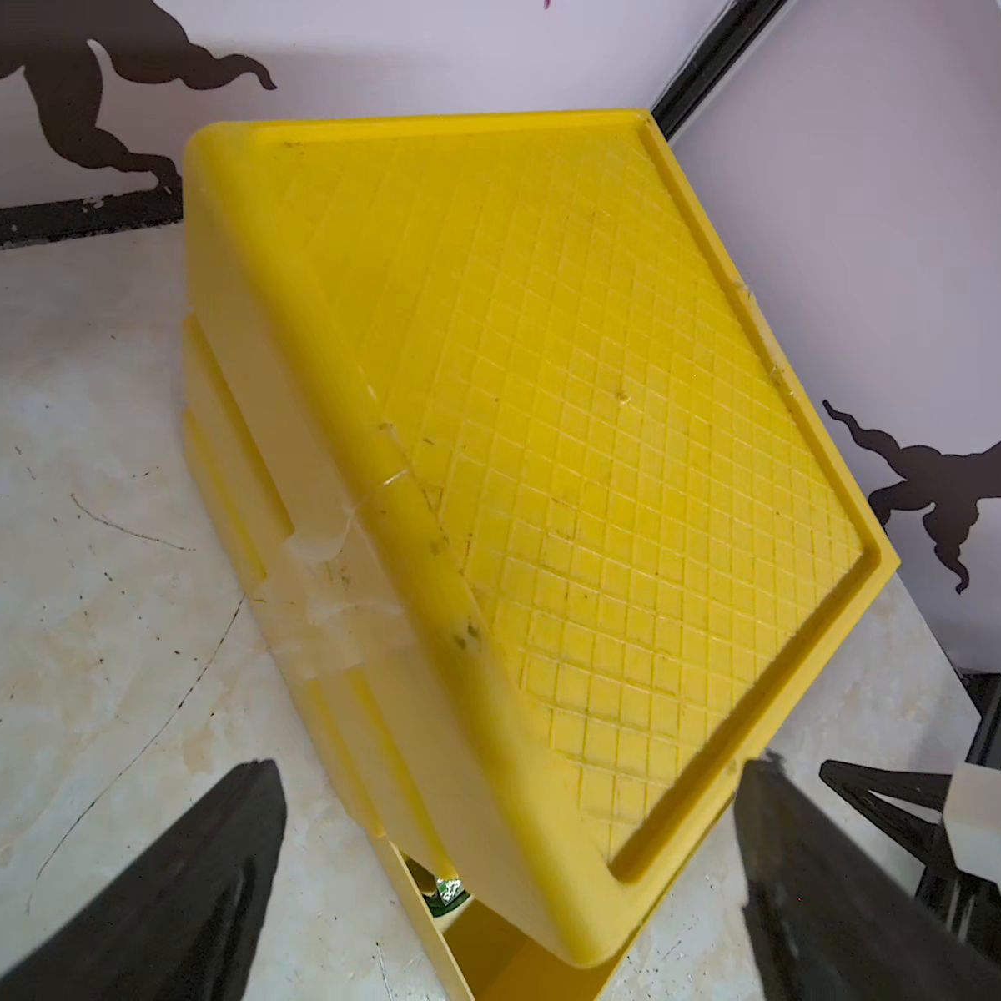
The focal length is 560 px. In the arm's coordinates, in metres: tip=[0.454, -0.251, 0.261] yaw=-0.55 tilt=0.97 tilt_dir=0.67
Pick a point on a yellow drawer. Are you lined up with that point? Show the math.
Yellow drawer: pixel (553, 536)
Where the gripper would land if lowered vertically: (288, 761)
Error right in the image ~ 0.028 m
Error up in the image ~ 0.055 m
Image right, in the arm's axes = (cos(yaw), sin(yaw)) = (cos(-0.55), sin(-0.55)) = (0.853, -0.523)
Image up, in the arm's axes = (-sin(yaw), cos(yaw)) = (0.523, 0.853)
Move = error right * image right + error up * image up = 0.028 * (0.853, -0.523) + 0.055 * (0.523, 0.853) = (0.053, 0.032) m
Target = tip + move = (0.454, -0.251) + (0.053, 0.032) = (0.507, -0.219) m
Length of the move = sqrt(0.053**2 + 0.032**2) = 0.062 m
Lined up (within 0.02 m)? 0.062 >= 0.02, so no
